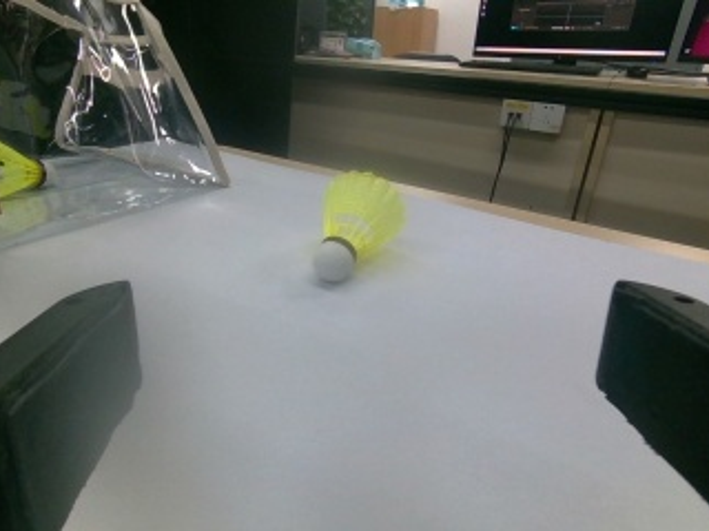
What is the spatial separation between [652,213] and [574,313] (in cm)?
134.2

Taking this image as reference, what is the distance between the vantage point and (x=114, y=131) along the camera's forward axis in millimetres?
430

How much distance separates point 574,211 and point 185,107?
135.6cm

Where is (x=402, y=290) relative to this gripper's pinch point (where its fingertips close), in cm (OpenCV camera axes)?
(2.9, 1.0, 20.6)

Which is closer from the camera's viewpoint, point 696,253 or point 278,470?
point 278,470

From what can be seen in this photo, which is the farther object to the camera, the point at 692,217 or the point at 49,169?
the point at 692,217

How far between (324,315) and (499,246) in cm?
18.0

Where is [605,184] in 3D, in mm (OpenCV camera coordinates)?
(739, -239, 1464)

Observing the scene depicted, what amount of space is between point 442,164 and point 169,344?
5.083 ft

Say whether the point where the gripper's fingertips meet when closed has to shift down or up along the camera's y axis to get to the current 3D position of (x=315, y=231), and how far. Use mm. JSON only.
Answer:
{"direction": "up", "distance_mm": 35}

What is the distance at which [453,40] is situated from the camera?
209.1cm

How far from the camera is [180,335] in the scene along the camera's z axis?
0.256 meters

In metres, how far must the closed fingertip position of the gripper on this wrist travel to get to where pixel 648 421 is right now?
0.059

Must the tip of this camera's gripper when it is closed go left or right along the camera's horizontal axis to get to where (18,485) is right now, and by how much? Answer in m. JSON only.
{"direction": "left", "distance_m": 0.039}

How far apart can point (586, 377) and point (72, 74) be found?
44.8 cm

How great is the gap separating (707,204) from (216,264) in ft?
4.833

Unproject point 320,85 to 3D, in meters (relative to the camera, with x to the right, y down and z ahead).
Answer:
(-0.134, -0.692, 1.837)

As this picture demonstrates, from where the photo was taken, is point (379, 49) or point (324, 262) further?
point (379, 49)

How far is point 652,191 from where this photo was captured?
1411 millimetres

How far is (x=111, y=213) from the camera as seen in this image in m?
0.401

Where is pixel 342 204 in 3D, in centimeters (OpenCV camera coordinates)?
(-0.9, -4.3, 34.3)

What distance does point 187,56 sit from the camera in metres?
1.246

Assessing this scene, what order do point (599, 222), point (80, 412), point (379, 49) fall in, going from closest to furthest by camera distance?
point (80, 412) → point (599, 222) → point (379, 49)

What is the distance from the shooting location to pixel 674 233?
1418mm

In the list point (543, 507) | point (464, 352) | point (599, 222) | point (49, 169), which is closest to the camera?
point (543, 507)

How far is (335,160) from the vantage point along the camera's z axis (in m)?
1.908

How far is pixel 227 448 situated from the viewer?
0.189 m
